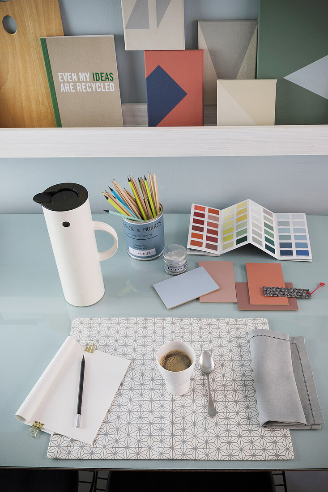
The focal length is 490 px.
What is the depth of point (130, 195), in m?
1.20
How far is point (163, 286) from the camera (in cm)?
120.7
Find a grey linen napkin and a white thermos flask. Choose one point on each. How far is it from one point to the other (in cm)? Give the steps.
Grey linen napkin: pixel (284, 381), depth ≈ 97.4 cm
White thermos flask: pixel (75, 242), depth ≈ 106.4 cm
Difference in the image plane ≈ 51.4 cm
Depth difference = 106.4 − 97.4 = 9.0 cm
Total distance = √(difference in the image plane² + depth difference²) = √(51.4² + 9.0²) = 52.2 cm
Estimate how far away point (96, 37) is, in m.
1.15
